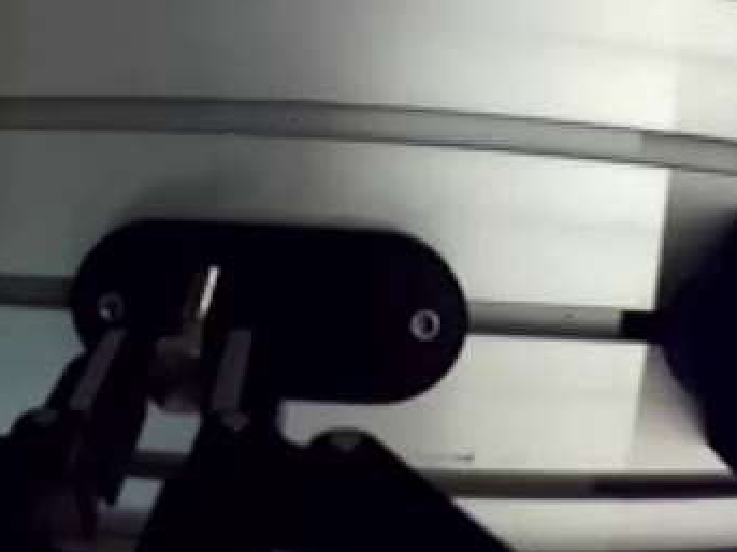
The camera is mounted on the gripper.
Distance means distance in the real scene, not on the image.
Distance of the spot at pixel (x=67, y=353) relative to the spot at pixel (x=18, y=102)?
2.8 in
Can you tell how far the spot at pixel (x=67, y=353) is from the camera?
8.7 in
The spot at pixel (x=422, y=123) and the spot at pixel (x=579, y=441): distance?
4.0 in
Tell me the distance between the camera and the spot at pixel (x=18, y=102).
8.3 in
What's the straight distance from the spot at pixel (x=450, y=91) over to the spot at pixel (x=731, y=520)?
6.4 in
